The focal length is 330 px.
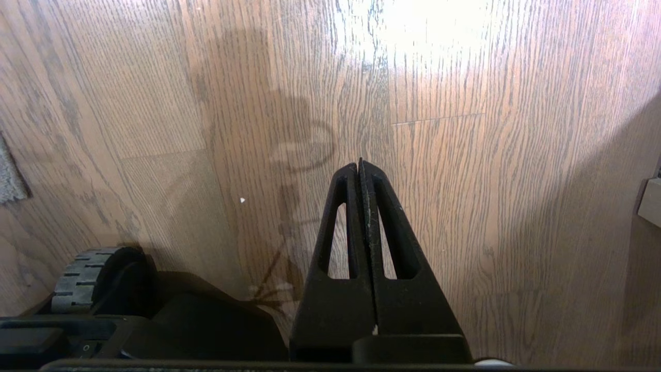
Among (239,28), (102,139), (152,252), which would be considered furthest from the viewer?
(152,252)

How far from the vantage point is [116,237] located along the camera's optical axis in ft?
1.66

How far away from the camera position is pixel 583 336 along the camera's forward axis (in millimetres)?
566

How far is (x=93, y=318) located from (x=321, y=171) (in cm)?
31.3

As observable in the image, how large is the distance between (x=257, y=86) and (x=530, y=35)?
338 millimetres

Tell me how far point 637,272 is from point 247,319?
625 mm

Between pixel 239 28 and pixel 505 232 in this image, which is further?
pixel 505 232

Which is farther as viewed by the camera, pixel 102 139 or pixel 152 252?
pixel 152 252

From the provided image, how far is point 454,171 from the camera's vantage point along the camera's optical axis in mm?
461

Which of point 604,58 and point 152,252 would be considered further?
point 152,252

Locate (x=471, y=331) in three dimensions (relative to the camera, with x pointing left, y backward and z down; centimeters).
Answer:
(-25.0, -56.9, 25.7)

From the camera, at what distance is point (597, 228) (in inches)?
19.07

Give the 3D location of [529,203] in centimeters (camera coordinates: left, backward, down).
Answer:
(-29.1, -47.3, 2.9)

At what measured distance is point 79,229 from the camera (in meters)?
0.50

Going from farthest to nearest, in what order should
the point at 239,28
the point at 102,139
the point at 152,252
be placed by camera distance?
1. the point at 152,252
2. the point at 102,139
3. the point at 239,28

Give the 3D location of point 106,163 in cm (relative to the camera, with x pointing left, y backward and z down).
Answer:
(30.8, -46.0, -2.8)

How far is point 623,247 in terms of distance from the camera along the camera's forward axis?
496 mm

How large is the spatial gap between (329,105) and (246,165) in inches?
5.55

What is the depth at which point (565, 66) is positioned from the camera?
40.2 centimetres

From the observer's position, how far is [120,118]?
0.43 metres

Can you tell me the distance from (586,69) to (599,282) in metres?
0.34

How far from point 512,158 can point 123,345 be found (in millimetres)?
511

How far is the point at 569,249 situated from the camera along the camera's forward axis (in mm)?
500
